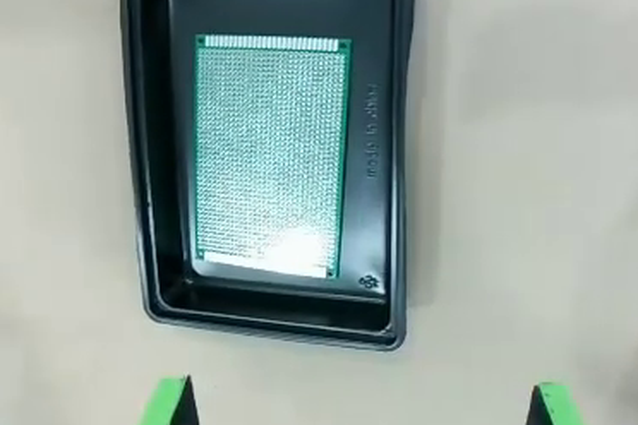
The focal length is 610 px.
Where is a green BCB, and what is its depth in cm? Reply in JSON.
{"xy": [271, 156], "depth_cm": 30.1}
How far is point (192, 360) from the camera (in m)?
0.35
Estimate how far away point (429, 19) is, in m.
0.27
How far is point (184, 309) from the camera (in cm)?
31.0
